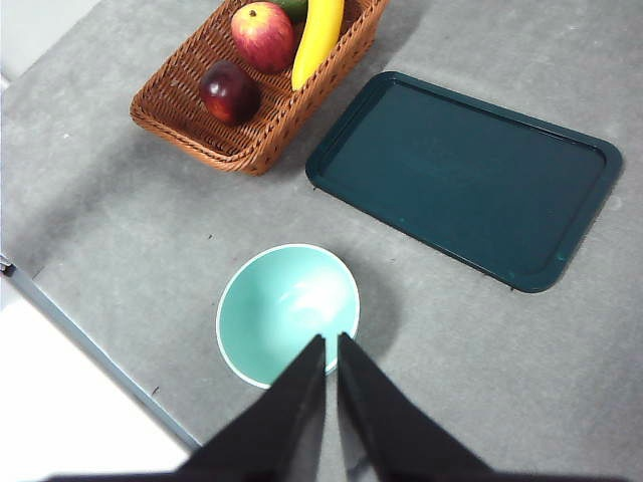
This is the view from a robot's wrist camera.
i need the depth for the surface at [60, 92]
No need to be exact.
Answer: 66 cm
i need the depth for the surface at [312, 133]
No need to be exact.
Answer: 51 cm
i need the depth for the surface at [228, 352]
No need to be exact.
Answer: 36 cm
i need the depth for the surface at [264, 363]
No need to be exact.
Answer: 38 cm
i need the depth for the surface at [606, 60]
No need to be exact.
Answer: 46 cm
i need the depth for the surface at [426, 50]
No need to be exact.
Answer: 52 cm
